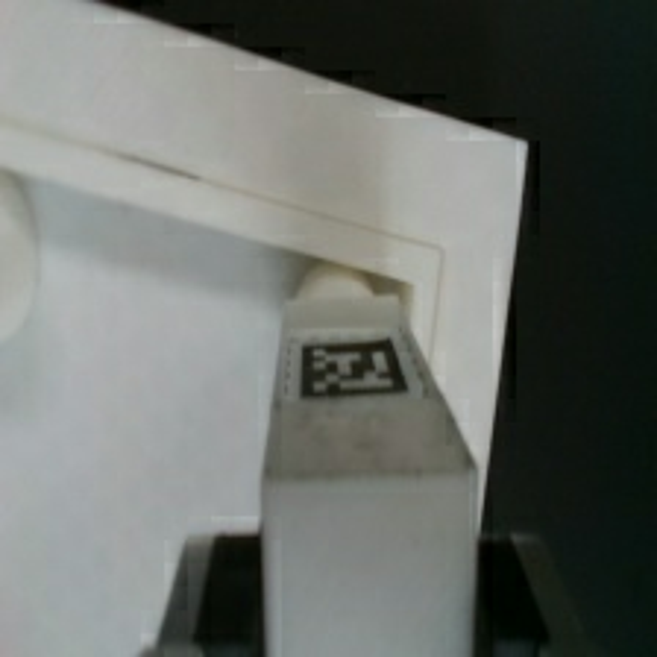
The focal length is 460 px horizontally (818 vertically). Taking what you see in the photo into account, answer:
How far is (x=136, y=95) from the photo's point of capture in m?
0.123

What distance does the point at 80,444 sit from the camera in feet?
0.528

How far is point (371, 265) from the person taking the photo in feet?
0.433

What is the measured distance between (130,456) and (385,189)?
0.338ft

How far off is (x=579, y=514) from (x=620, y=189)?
0.069 metres

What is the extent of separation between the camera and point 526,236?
163mm

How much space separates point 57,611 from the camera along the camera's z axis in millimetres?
168

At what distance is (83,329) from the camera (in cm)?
15.6

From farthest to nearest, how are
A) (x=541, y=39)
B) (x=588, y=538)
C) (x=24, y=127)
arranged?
(x=588, y=538) → (x=541, y=39) → (x=24, y=127)

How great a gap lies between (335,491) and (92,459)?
0.130m

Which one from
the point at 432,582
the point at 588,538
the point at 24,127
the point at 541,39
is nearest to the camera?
the point at 432,582

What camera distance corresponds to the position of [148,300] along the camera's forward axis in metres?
0.157

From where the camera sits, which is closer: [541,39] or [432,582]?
[432,582]

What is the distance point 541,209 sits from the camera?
0.531 ft

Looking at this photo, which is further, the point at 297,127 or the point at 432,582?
the point at 297,127

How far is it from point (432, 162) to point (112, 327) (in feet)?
0.357

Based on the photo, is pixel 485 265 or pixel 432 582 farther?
pixel 485 265

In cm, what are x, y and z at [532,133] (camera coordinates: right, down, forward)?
(6.8, -3.6, 15.9)

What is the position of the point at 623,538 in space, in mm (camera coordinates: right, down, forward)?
(112, 47, 179)

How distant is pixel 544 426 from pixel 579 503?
23mm

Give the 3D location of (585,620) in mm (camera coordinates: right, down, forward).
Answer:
(99, 66, 182)

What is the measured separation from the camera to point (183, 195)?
12.7 centimetres

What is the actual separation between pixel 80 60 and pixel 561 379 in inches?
6.47
